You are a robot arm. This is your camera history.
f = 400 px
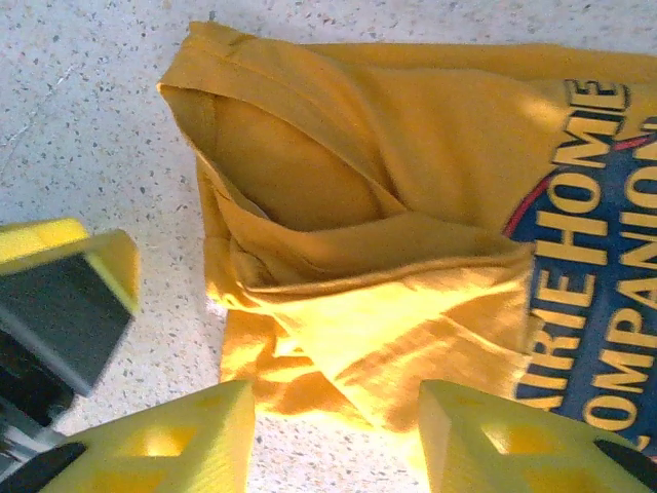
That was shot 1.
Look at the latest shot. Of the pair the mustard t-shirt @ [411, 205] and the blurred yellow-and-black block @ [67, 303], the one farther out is the mustard t-shirt.
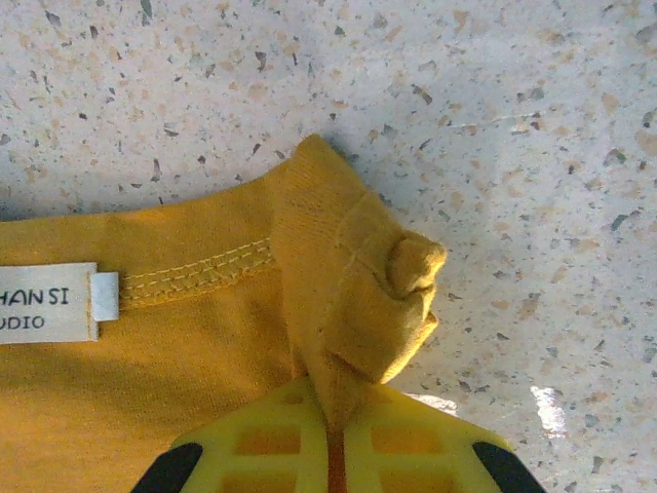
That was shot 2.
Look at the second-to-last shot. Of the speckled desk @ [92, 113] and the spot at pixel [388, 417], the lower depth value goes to the spot at pixel [388, 417].
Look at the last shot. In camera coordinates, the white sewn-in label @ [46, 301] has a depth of 101mm.
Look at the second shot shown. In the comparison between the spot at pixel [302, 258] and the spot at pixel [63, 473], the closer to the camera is the spot at pixel [302, 258].
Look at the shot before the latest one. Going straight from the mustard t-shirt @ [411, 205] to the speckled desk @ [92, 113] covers 194mm.
